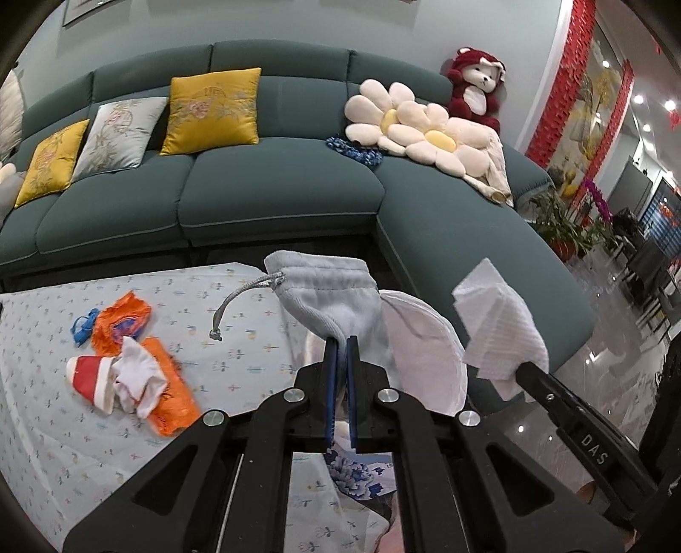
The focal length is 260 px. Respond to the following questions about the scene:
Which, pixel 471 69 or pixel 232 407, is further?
pixel 471 69

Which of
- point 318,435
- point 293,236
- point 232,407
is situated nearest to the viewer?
point 318,435

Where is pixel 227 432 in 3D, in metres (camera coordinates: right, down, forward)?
(-0.034, 0.046, 0.062)

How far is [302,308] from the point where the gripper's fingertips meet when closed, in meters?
0.028

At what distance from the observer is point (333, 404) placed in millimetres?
78

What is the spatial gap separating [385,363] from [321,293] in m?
0.052

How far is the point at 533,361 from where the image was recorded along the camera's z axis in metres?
0.144

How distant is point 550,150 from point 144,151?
2.385 meters

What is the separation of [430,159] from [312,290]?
3.784 feet

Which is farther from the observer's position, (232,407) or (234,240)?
(234,240)

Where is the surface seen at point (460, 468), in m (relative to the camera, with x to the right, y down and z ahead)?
(0.033, 0.053, 0.052)

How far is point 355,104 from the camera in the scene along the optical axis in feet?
3.520

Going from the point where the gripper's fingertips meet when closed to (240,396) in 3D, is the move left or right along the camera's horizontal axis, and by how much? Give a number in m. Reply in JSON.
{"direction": "left", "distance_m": 0.134}

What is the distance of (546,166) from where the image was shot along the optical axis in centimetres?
137.5

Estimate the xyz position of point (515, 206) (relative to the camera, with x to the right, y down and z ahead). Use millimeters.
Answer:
(898, -359, 1110)

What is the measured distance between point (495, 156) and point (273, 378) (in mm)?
1316

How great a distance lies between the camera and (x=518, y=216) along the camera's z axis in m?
0.956

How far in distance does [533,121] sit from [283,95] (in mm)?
1468

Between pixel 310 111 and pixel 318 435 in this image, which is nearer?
pixel 318 435

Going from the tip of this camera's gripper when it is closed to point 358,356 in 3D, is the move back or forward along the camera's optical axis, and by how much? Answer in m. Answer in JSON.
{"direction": "back", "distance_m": 0.030}

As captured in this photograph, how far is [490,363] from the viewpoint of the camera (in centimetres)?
15.5

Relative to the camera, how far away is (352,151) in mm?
975

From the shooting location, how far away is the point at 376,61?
1.063m

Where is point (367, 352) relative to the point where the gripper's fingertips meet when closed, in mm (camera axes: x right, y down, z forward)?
(14, 5, 4)

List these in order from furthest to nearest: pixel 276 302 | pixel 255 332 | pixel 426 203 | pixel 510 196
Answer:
pixel 510 196
pixel 426 203
pixel 276 302
pixel 255 332

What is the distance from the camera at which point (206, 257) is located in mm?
975

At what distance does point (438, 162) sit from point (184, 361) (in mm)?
1180
